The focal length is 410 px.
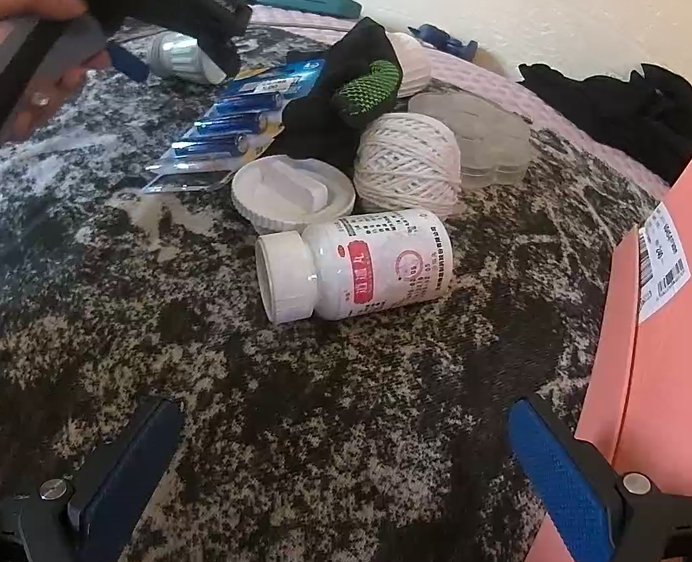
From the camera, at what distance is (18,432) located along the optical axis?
0.118 meters

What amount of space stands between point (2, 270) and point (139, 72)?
14.5 cm

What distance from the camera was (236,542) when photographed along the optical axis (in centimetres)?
11.6

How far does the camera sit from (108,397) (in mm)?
139

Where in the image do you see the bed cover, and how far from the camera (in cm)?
(286, 432), 14.6 cm

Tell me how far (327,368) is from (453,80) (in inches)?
14.73

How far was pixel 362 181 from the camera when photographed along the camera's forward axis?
0.673ft

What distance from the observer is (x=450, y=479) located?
0.472 ft

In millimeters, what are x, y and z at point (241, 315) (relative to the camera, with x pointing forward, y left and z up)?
(176, 46, -15)

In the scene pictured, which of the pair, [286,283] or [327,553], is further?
[286,283]

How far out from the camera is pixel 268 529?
0.399ft

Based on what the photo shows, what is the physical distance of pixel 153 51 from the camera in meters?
0.269

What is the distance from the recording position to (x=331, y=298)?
6.39 inches

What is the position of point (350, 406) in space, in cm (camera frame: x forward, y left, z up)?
(15.8, -0.2, -5.0)

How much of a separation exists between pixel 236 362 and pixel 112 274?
7.9 cm

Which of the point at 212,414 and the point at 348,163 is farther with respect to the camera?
the point at 348,163

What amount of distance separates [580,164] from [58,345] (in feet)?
1.395

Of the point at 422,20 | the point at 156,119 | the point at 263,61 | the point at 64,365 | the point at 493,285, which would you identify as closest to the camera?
the point at 64,365
